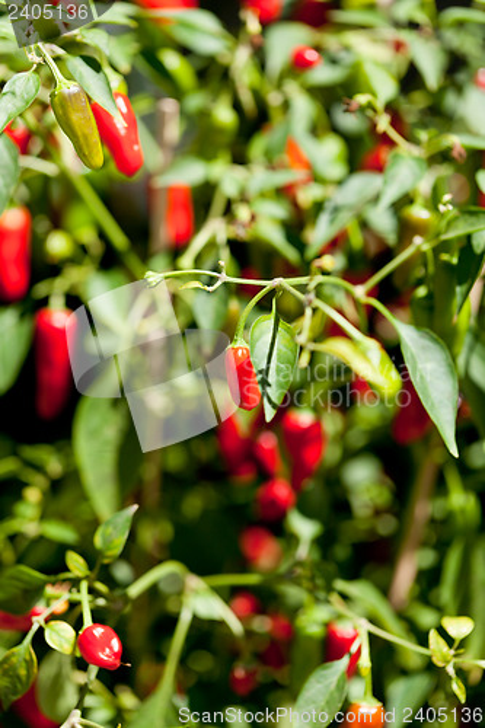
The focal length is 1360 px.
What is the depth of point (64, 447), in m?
0.53
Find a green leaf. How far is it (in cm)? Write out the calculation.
Position in the image: (431, 377)
Endpoints: (408, 323), (458, 455)
Span in pixels = sqrt((458 - 408)^2 + (455 - 323)^2) = 141 px
Actual span ≈ 3.9 cm
Depth = focal length * actual span / span in pixels = 1360 * 3.9 / 141 = 37.6 cm
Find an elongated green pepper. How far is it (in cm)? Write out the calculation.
Position in the image: (77, 123)
Endpoints: (61, 83), (98, 168)
Span in pixels = sqrt((98 - 61)^2 + (168 - 83)^2) = 93 px
Actual span ≈ 2.4 cm
Depth = focal length * actual span / span in pixels = 1360 * 2.4 / 93 = 35.1 cm
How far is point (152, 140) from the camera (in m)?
0.52
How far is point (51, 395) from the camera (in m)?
0.49
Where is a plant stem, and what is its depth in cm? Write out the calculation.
Position in the image: (85, 603)
Endpoints: (83, 580), (88, 626)
Span in pixels = sqrt((88 - 83)^2 + (626 - 580)^2) = 46 px
Actual span ≈ 1.3 cm
Depth = focal length * actual span / span in pixels = 1360 * 1.3 / 46 = 38.4 cm
